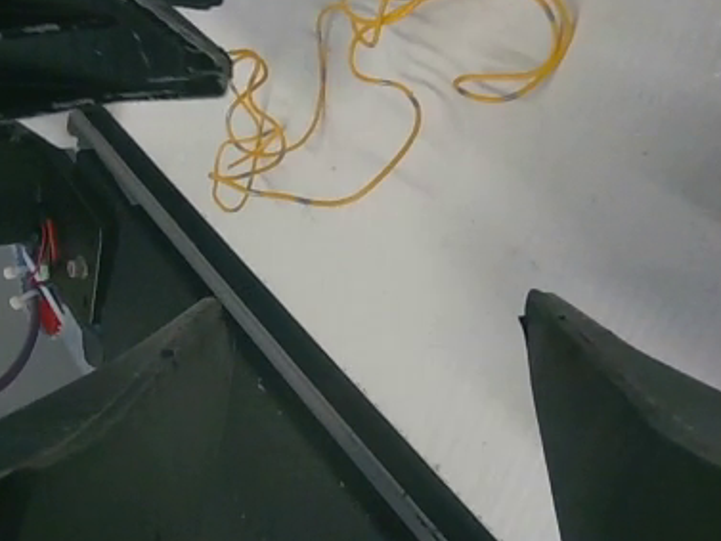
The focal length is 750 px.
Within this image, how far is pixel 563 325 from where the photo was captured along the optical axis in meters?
0.123

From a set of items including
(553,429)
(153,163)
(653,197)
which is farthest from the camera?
(153,163)

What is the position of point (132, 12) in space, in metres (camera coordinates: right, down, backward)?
(-0.055, -0.063, -0.179)

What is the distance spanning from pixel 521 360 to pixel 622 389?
0.348ft

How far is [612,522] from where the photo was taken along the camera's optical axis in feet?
0.320

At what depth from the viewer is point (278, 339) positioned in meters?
0.294

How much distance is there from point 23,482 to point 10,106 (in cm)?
14.3

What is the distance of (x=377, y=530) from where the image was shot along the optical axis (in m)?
0.256

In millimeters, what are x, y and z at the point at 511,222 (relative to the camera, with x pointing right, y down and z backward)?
(40, -13, -195)

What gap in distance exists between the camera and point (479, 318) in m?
0.209

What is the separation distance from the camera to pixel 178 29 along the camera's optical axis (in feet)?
0.607

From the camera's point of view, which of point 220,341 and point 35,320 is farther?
point 35,320

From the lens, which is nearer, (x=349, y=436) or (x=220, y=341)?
(x=220, y=341)

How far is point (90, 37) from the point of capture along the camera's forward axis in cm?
18.2

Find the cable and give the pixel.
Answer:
[337,203]

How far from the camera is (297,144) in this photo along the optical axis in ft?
0.858

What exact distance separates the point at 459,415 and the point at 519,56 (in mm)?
104

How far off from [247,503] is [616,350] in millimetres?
242
